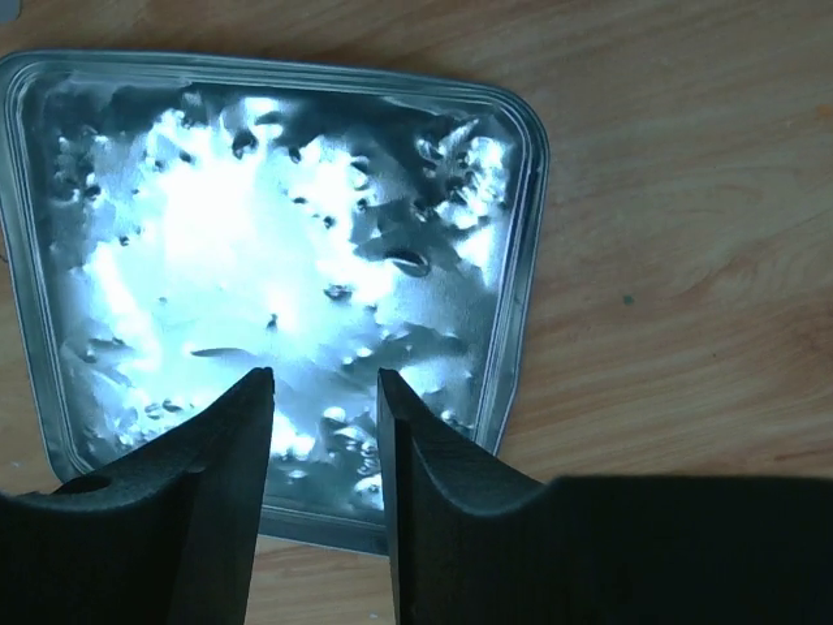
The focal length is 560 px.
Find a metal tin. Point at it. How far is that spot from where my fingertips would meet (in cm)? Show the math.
Where the fingertips would meet: at (323, 383), depth ~ 14.9 cm
Metal tin: at (268, 214), depth ~ 19.5 cm
Ahead = object depth - fingertip depth = 19.5 - 14.9 = 4.6 cm
Right of the fingertips ~ -2.1 cm
Down from the fingertips ~ -5.3 cm
Distance = sqrt(ahead**2 + right**2 + down**2) = sqrt(4.6**2 + (-2.1)**2 + (-5.3)**2) = 7.3 cm
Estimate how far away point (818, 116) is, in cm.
16.0
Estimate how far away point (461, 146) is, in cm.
17.7
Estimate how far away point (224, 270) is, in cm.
20.6
